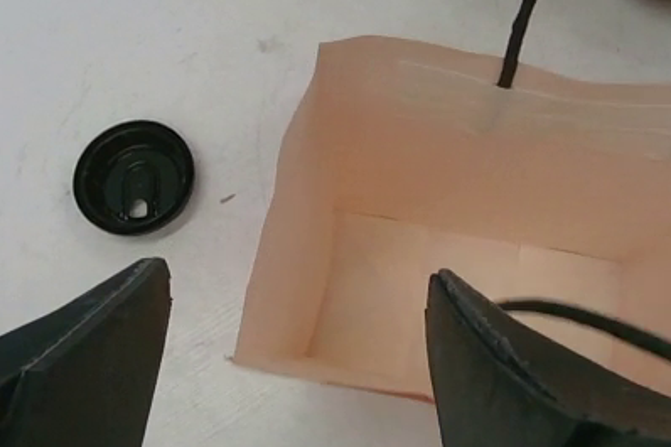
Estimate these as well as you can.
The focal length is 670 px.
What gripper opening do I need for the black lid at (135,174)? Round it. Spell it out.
Four inches
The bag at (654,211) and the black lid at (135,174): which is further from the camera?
The black lid
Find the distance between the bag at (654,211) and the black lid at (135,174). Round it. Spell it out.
Fourteen inches
